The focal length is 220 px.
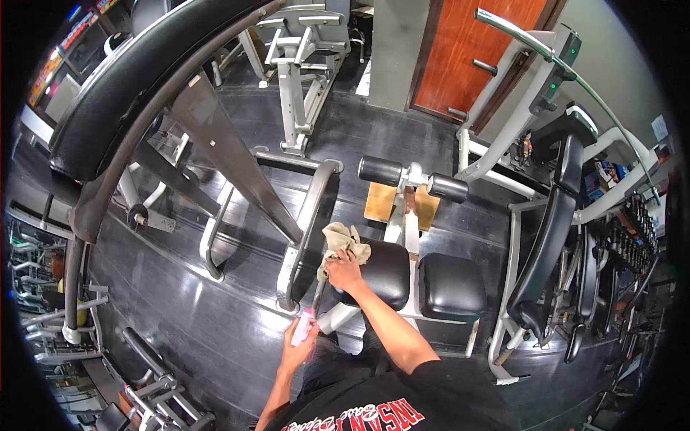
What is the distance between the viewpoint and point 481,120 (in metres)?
1.449

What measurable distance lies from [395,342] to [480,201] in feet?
4.676

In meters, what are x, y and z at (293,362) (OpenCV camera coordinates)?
(-0.112, 0.310, 0.402)

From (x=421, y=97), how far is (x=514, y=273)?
1514mm

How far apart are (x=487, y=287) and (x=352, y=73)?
218.2 centimetres

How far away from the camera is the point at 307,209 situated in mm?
1310

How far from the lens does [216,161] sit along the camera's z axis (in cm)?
40.8

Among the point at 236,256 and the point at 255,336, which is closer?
the point at 255,336

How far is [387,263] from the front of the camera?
27.15 inches

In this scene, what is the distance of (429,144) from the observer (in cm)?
154.7

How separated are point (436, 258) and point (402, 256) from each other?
12.8 centimetres

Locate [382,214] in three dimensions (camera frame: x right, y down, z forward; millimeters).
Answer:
(230, -37, 1336)

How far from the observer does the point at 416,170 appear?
1.045 metres

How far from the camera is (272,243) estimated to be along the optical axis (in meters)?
1.486

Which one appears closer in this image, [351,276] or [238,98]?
[351,276]

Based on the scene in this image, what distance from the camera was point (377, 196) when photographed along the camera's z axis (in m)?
1.311

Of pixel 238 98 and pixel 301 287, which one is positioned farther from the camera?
pixel 238 98

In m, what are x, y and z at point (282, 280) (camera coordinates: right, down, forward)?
(-0.347, 0.331, 1.173)

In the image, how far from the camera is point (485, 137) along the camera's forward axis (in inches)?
57.50

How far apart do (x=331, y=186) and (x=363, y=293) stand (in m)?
1.075

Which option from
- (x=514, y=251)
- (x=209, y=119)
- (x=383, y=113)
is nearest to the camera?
(x=209, y=119)

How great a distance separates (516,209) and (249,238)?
6.830 feet

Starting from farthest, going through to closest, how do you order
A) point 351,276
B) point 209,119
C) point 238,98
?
point 238,98
point 351,276
point 209,119
